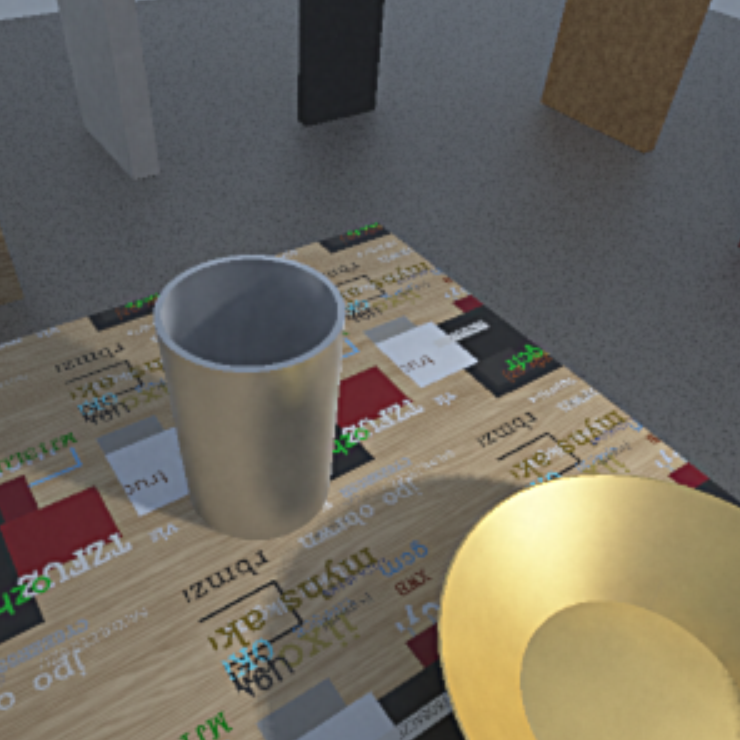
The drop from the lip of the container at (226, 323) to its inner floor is 0.160 m.
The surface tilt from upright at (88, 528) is 90 deg.
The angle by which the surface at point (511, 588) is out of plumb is 43 deg.
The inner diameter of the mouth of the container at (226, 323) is 0.104 m.
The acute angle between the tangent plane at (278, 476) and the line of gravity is 1 deg.
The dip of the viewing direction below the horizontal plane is 42 deg.
